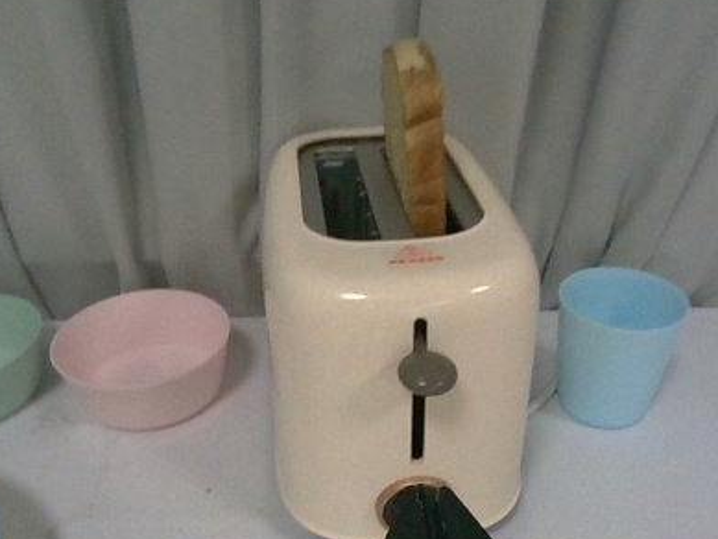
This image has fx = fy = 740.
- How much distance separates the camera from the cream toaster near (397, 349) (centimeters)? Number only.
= 31.0
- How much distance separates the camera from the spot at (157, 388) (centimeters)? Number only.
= 44.1
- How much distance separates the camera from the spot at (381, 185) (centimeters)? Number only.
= 41.1
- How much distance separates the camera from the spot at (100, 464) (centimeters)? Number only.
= 43.9
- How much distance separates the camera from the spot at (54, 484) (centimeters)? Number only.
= 42.3
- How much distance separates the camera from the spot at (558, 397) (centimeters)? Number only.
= 48.7
